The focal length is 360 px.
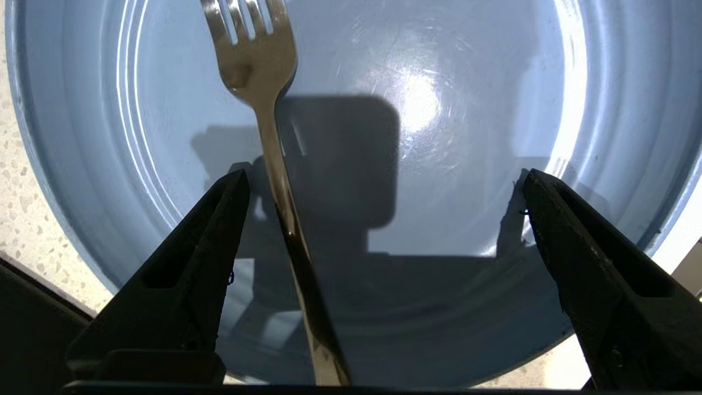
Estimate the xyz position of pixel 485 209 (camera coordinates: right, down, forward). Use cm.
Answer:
(4.0, 0.2, 10.4)

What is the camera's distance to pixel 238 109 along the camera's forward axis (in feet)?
0.343

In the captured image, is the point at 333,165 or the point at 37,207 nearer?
the point at 333,165

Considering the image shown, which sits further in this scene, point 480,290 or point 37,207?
point 37,207

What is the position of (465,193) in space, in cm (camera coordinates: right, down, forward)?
(3.4, -0.3, 10.4)

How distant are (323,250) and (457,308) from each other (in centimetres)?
4.3

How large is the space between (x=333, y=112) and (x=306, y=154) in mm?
14

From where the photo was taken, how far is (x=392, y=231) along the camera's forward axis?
0.352 ft

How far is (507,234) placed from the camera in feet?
0.340

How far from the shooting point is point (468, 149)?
0.327 feet

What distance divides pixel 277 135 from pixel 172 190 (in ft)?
0.124

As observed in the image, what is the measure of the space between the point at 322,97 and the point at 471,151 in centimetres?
4.4

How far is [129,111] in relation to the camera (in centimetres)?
10.4

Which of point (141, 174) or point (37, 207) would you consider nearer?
point (141, 174)

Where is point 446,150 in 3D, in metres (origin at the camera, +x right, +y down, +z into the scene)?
(0.028, -0.015, 0.102)

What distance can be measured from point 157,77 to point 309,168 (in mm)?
52

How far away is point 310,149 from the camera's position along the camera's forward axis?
10.3 cm

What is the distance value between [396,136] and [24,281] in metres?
0.177

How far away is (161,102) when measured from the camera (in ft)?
0.343

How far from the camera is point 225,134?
10.6 centimetres

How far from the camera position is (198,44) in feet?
0.333
